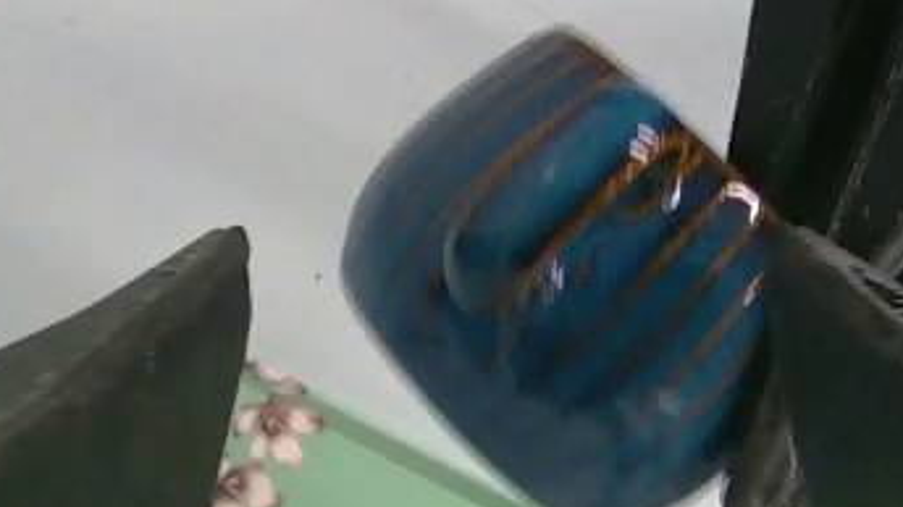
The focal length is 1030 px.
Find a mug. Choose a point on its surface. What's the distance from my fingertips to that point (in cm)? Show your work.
Where the fingertips would meet: at (508, 251), depth ≈ 14.9 cm
Mug: at (565, 306), depth ≈ 14.8 cm
Ahead = object depth − fingertip depth = 14.8 − 14.9 = -0.1 cm
Right of the fingertips ≈ 0.8 cm
Down from the fingertips ≈ 0.8 cm
Total distance = √(ahead² + right² + down²) = √((-0.1)² + 0.8² + 0.8²) = 1.1 cm
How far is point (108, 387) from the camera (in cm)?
9.7
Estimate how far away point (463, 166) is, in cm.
15.1
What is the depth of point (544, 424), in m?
0.154
